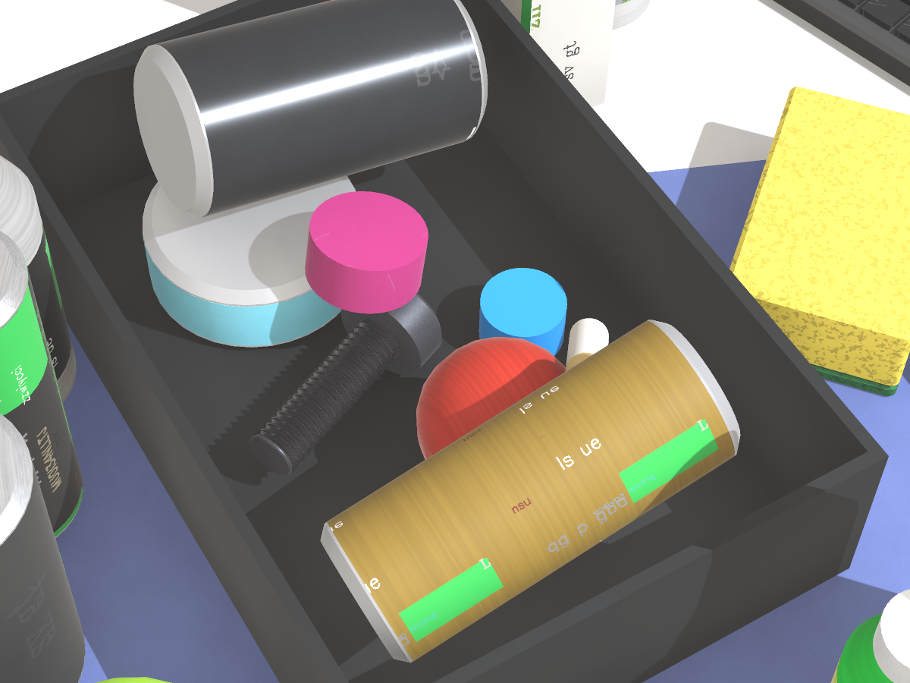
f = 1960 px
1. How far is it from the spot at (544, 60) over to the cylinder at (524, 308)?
97mm or so.
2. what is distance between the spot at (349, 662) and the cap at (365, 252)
That's roughly 148mm.
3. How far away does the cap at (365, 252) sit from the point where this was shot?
714mm.
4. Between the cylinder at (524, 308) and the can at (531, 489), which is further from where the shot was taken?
Farther: the cylinder
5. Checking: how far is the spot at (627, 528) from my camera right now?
Somewhere near 718mm.
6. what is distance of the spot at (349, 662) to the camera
Depth: 684mm.
